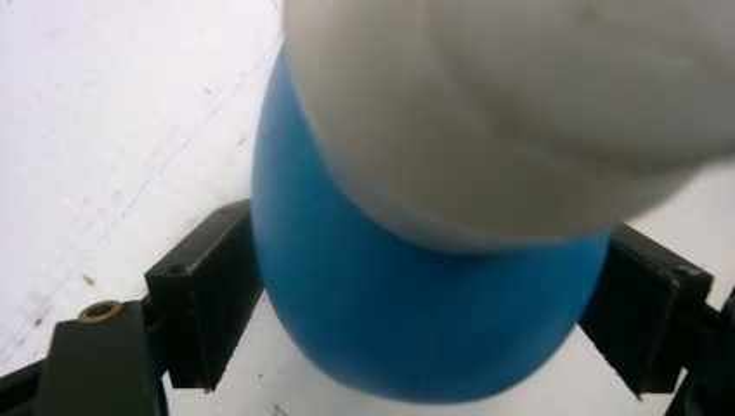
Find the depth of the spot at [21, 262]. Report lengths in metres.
0.204 m
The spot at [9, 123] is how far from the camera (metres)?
0.219 m
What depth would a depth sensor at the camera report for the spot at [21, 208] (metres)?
0.210 m
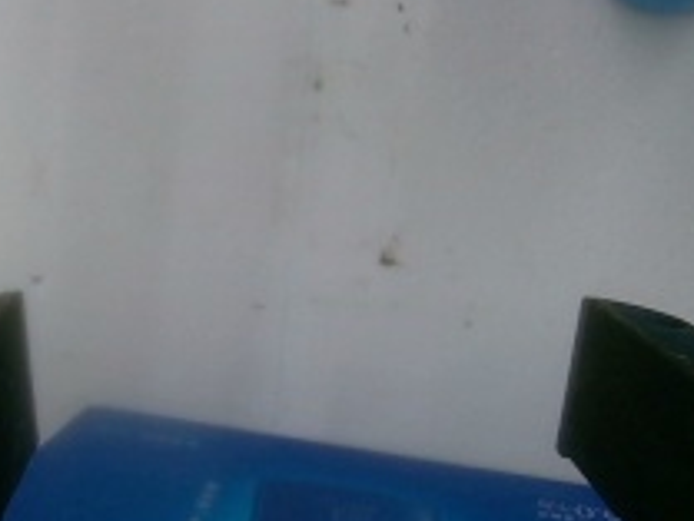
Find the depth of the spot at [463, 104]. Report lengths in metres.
0.296 m
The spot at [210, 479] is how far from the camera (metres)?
0.264 m
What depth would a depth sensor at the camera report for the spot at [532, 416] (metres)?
0.316 m
